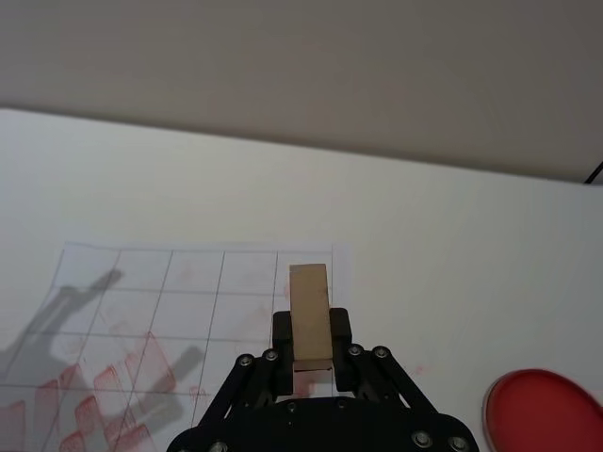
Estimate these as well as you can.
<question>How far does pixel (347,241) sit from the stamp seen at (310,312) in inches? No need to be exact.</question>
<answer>Roughly 4 in.</answer>
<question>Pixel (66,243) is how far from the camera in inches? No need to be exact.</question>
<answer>Roughly 11 in.</answer>
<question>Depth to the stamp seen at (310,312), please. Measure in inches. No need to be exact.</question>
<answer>Roughly 7 in.</answer>
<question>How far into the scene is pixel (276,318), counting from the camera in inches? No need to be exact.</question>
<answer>Roughly 7 in.</answer>
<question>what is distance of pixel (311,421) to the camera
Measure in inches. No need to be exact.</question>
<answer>Roughly 4 in.</answer>
